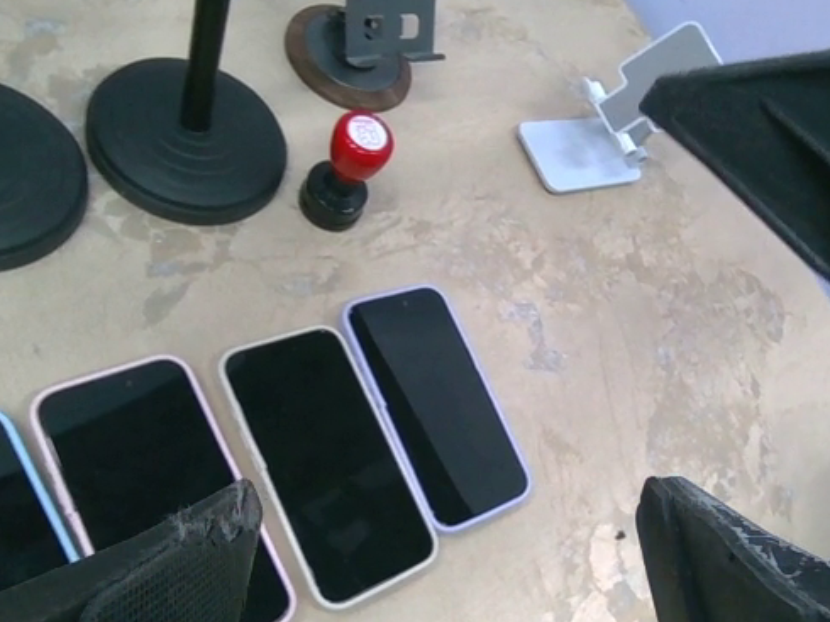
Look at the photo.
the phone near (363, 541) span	15 cm
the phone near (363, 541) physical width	7 cm
